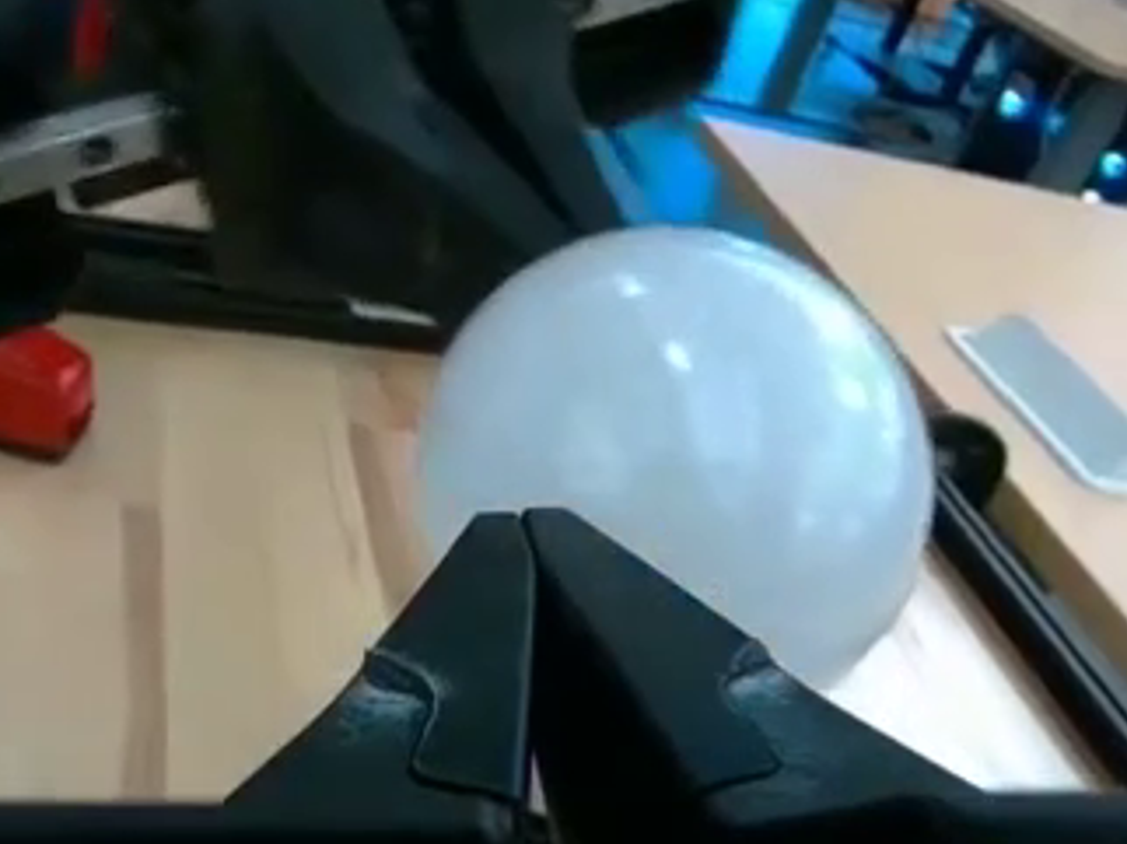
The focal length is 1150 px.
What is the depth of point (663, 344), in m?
0.12
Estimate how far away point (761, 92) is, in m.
3.59
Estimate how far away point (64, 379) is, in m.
0.50
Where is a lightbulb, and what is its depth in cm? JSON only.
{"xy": [670, 397], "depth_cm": 11.9}
